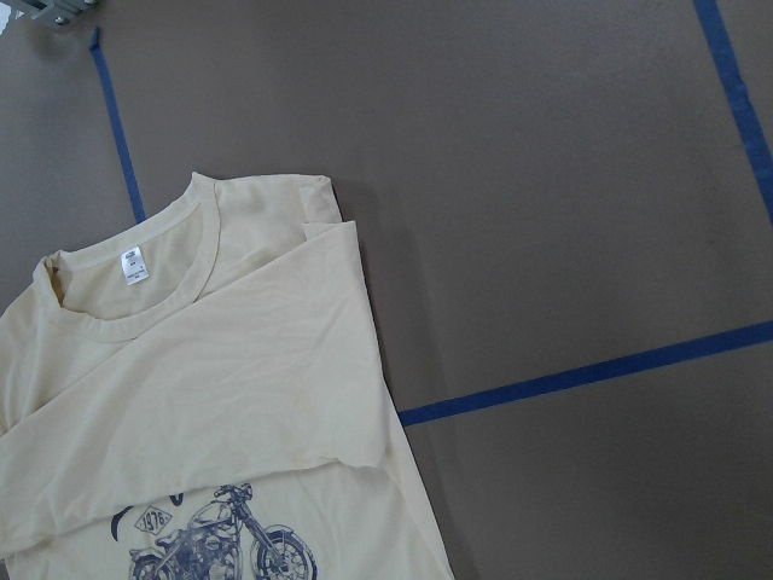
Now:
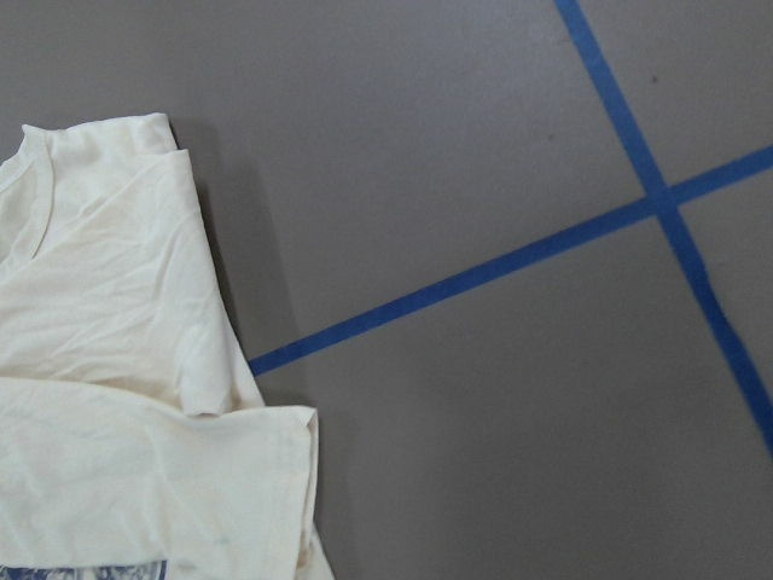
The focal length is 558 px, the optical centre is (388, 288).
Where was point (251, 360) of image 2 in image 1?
[401, 412]
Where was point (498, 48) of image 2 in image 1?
[664, 152]
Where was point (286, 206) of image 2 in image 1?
[441, 277]
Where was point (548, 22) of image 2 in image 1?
[720, 131]
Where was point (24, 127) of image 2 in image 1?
[193, 174]
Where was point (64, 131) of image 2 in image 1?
[231, 181]
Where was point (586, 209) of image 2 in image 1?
[739, 319]
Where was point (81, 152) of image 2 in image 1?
[247, 203]
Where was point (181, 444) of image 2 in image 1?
[336, 477]
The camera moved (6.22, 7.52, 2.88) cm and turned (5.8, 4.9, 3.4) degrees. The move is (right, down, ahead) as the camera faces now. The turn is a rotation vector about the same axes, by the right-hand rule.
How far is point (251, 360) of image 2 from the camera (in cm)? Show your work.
In image 1: (401, 412)
Lens distortion: small
Corrected for the turn = (401, 412) rotated by (-5.8, -4.9, -3.4) degrees = (362, 473)
Disparity in y = 473 - 360 = 113 px
Pixels from centre = 473 - 288 = 185 px
Depth = (focal length * move down - pixels from centre * move ahead) / disparity = (558 * 7.52 - 185 * 2.88) / 113 = (4196.16 - 532.8) / 113 = 3663.36 / 113 = 32.4 cm
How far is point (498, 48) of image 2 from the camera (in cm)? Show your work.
In image 1: (664, 152)
Lens distortion: small
Corrected for the turn = (664, 152) rotated by (-5.8, -4.9, -3.4) degrees = (596, 201)
Disparity in y = 201 - 48 = 153 px
Pixels from centre = 201 - 288 = -87 px
Depth = (focal length * move down - pixels from centre * move ahead) / disparity = (558 * 7.52 - (-87) * 2.88) / 153 = (4196.16 - (-250.56)) / 153 = 4446.72 / 153 = 29.1 cm
